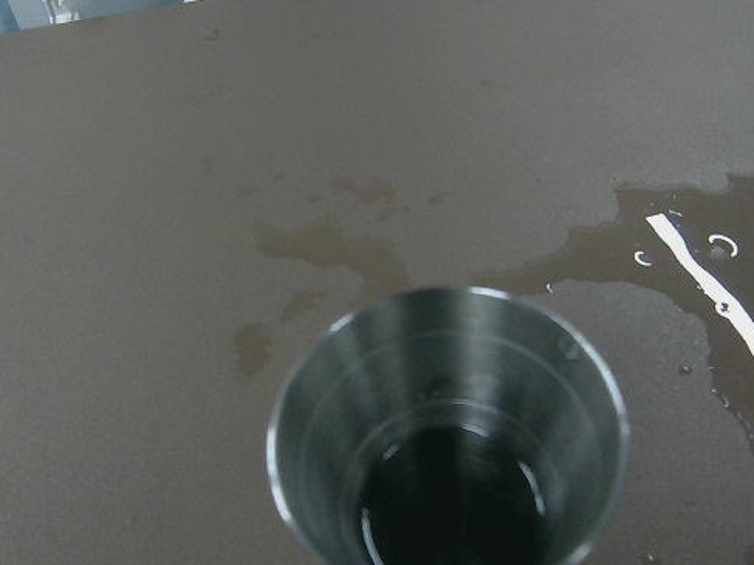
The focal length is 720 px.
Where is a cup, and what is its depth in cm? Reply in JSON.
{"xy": [449, 432], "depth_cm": 12.0}
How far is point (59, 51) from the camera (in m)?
0.423
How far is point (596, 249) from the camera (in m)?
0.276
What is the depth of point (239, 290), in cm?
27.3
